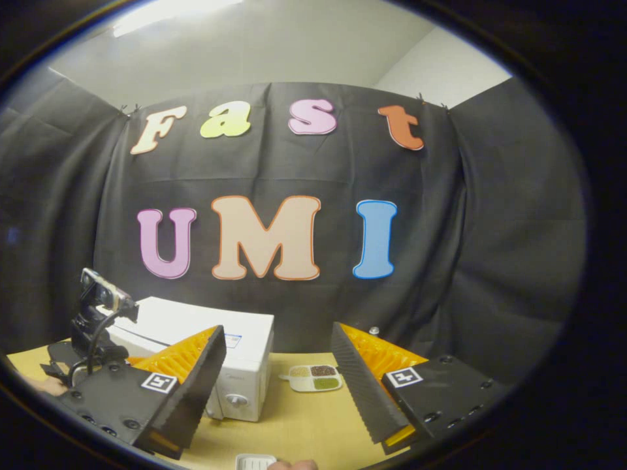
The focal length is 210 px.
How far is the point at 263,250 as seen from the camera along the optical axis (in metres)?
0.698

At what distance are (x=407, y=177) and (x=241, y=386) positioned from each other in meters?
0.919

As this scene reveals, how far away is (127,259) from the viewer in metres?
0.624

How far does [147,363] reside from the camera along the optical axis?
0.063m

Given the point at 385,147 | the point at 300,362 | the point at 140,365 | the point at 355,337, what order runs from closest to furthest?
the point at 140,365, the point at 355,337, the point at 300,362, the point at 385,147

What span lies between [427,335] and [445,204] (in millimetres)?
653

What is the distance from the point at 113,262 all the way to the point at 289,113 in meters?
1.090

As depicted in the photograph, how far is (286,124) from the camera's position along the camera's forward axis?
735mm

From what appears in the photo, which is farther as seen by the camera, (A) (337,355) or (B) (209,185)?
(B) (209,185)

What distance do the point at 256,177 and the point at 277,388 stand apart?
2.648 feet

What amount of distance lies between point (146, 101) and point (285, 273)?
55.64 inches

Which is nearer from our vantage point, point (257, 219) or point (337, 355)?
point (337, 355)

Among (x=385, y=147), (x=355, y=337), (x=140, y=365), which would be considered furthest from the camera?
(x=385, y=147)

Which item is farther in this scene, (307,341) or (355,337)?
(307,341)

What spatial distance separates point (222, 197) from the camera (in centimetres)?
69.2

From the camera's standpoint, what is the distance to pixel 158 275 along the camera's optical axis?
0.644 meters

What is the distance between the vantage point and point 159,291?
643 mm

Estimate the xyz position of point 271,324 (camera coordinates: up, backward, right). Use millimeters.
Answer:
(-269, -498, -102)

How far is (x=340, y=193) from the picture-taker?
738mm

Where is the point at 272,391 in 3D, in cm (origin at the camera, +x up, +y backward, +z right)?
(-52.4, -44.2, -9.1)

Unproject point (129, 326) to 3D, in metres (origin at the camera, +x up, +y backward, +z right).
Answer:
(-0.242, -0.293, -0.404)

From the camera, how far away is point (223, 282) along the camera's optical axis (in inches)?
26.70

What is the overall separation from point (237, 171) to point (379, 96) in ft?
2.697
